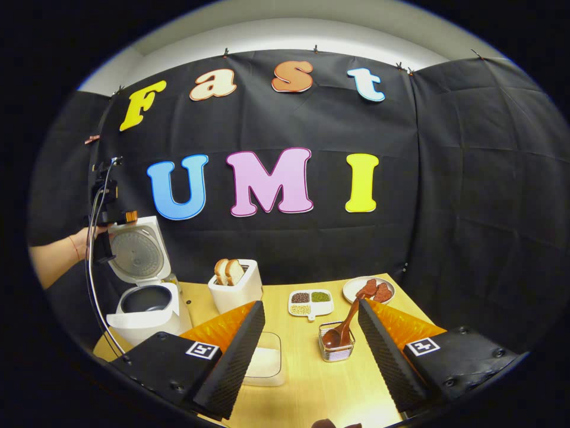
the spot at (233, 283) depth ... 0.55 m.
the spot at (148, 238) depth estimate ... 0.47 m.
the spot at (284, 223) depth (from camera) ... 0.83 m.
